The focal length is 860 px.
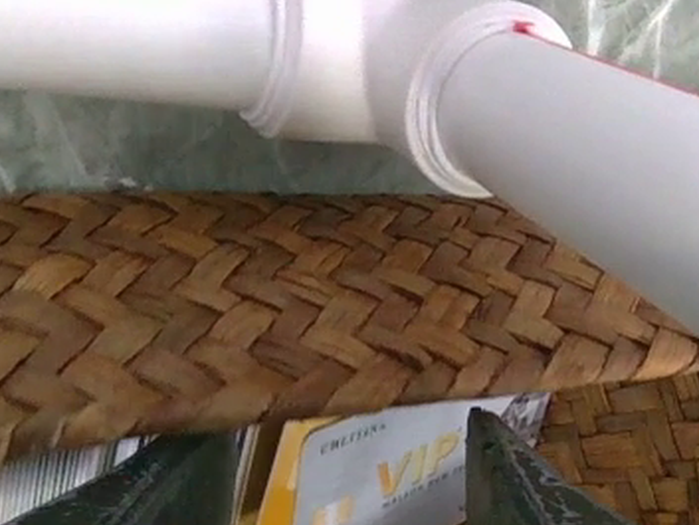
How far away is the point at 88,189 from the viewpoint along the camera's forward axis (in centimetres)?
17.7

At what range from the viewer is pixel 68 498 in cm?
9.7

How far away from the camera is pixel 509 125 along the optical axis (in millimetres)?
123

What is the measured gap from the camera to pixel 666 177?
9.6cm

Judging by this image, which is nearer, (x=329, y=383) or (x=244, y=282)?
(x=329, y=383)

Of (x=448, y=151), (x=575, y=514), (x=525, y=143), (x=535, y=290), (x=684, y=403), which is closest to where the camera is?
(x=575, y=514)

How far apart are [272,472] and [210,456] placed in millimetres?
50

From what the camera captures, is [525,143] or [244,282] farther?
[244,282]

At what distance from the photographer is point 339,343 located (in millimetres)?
135

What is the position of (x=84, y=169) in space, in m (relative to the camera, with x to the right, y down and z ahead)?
(-0.053, -0.018, 0.175)

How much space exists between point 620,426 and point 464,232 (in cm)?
6.7

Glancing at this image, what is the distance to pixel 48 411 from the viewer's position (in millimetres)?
110

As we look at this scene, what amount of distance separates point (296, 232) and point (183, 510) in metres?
0.070

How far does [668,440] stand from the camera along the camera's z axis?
0.188 metres

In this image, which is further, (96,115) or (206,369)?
(96,115)

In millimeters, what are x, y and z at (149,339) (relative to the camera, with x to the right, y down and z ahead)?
(-30, 12, 128)

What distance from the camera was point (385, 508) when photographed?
20.2 cm

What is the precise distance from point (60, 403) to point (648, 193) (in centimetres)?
7.9

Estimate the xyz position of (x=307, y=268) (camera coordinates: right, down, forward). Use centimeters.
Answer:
(-0.7, 0.1, 15.4)

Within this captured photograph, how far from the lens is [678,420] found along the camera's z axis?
186 millimetres

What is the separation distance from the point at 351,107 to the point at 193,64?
2.8 centimetres

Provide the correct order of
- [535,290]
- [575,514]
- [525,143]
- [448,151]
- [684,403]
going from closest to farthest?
[575,514], [525,143], [448,151], [535,290], [684,403]

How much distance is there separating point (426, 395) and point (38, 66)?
0.269 ft
